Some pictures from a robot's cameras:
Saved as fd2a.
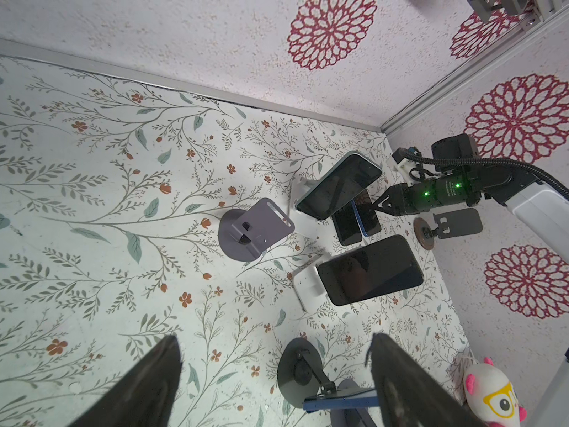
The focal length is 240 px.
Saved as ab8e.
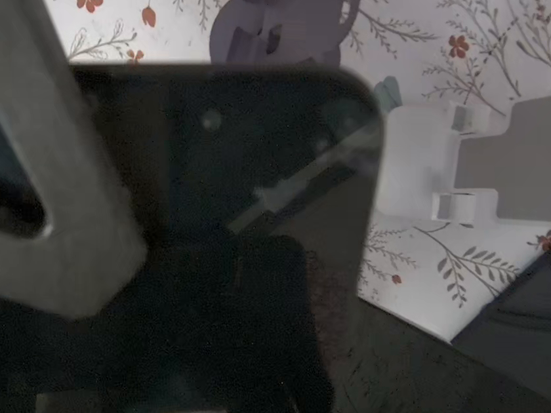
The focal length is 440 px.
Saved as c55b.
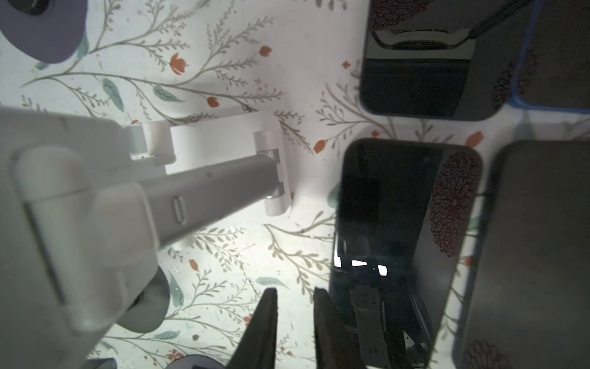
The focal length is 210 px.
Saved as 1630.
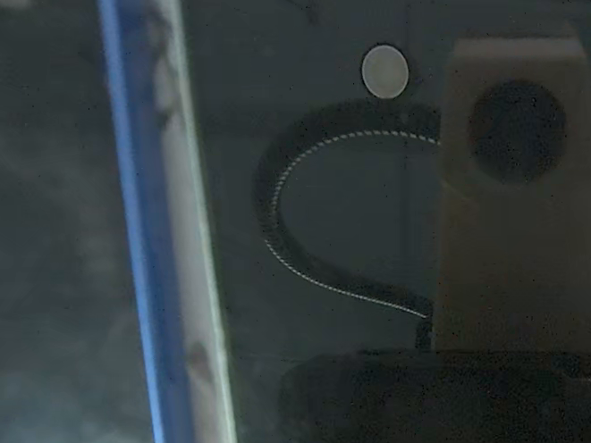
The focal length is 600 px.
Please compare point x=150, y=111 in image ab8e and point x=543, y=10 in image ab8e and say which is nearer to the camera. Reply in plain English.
Should be point x=150, y=111 in image ab8e.
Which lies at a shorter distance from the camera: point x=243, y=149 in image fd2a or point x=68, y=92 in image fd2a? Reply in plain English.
Point x=68, y=92 in image fd2a is the nearer one.
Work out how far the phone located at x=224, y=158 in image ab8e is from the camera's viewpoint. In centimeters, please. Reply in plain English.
Looks like 6.9 centimetres.
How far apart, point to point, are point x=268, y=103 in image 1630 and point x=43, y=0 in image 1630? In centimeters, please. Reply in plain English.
Looks like 2.5 centimetres.
